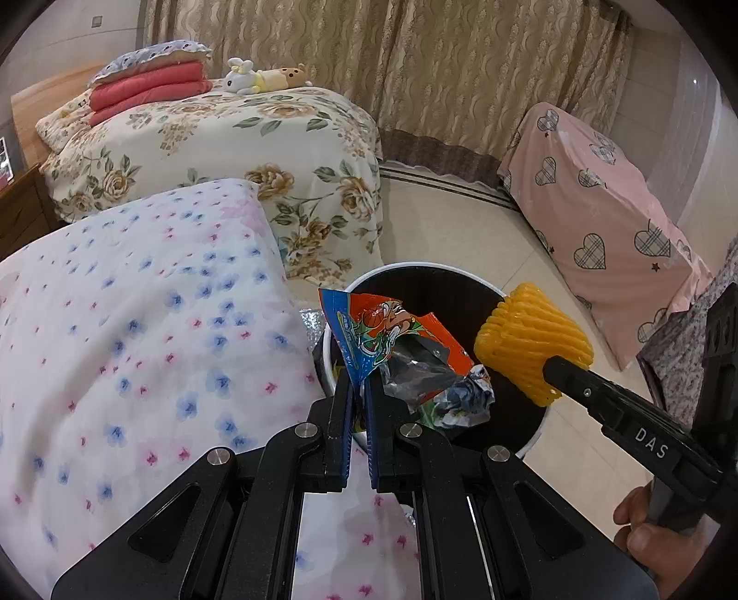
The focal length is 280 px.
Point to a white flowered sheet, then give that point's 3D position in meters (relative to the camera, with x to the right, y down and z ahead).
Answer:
(139,323), at (-0.149, 0.014, 0.155)

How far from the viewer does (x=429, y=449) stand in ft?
0.224

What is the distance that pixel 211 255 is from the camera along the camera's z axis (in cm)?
20.9

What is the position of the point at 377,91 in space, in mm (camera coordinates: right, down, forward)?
(140, -1321, 1416)

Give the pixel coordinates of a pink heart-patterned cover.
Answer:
[600,194]

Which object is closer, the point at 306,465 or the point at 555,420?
the point at 306,465

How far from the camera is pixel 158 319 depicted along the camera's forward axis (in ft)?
0.533

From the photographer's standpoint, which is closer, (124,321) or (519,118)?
(124,321)

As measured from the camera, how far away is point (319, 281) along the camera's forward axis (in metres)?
0.895

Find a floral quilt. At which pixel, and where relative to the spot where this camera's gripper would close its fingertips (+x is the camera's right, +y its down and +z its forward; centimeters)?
(231, 139), offset (-35.0, -49.9, 52.2)

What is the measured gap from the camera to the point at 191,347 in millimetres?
154

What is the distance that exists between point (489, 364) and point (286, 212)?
0.738 m

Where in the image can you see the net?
(535, 344)

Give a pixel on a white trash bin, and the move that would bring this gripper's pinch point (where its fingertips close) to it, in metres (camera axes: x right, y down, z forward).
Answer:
(415,268), offset (0.058, -0.069, 0.139)

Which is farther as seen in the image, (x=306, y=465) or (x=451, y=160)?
(x=451, y=160)

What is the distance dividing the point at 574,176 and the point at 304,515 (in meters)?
1.672

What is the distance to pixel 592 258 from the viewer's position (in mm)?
984

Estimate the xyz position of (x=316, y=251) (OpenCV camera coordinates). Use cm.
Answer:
(-11.7, -15.7, 84.3)

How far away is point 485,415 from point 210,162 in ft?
2.845

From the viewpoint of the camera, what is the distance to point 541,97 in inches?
48.98

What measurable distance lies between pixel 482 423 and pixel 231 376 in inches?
8.55

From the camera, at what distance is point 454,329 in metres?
0.308
